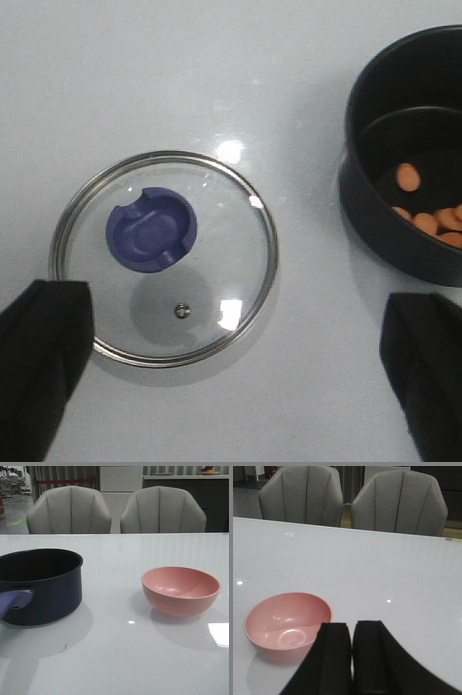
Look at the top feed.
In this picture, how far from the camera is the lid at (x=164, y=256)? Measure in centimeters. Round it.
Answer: 31
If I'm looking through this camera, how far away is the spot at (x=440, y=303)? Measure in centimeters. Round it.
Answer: 10
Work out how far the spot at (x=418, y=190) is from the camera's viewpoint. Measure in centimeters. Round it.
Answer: 37
